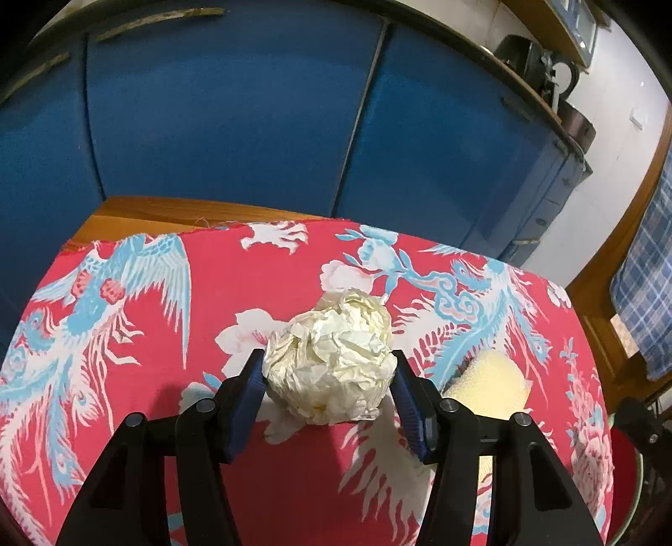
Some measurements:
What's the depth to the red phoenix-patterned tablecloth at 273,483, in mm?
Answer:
91 millimetres
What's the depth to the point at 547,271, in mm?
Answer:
1025 millimetres
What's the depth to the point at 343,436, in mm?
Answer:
112 millimetres
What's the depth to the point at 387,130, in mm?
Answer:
350 millimetres
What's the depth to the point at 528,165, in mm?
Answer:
524 millimetres
